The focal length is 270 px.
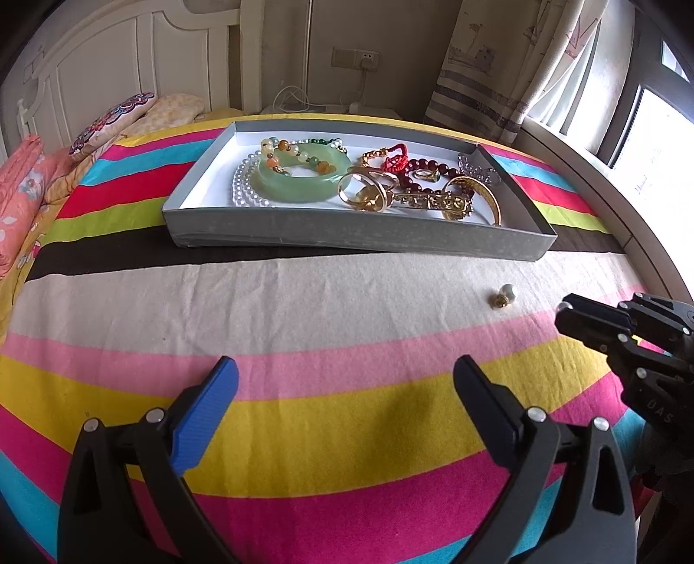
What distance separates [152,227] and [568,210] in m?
0.496

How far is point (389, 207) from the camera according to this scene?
0.642 ft

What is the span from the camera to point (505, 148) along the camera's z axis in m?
0.391

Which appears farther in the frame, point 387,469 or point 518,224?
point 518,224

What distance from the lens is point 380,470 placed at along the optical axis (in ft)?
0.310

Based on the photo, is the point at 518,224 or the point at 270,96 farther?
the point at 270,96

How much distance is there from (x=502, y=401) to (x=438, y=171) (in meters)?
0.240

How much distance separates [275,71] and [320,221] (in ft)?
3.233

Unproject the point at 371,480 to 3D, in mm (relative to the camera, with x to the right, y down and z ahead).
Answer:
(11, 82, 91)

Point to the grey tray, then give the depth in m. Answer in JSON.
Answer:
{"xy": [347, 241], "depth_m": 0.161}

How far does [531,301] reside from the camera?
0.161 m

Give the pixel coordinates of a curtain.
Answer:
(499,65)

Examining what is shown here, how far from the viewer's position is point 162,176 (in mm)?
215

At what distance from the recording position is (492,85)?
0.529 meters

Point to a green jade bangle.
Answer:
[303, 173]

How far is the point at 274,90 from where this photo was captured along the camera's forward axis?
2.594 feet

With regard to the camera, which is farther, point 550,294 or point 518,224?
point 518,224

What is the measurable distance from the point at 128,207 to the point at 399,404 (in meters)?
0.273

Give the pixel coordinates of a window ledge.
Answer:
(607,190)

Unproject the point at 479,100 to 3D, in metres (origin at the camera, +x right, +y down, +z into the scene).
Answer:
(0.397, -0.549, 0.575)

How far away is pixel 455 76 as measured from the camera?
1.843ft
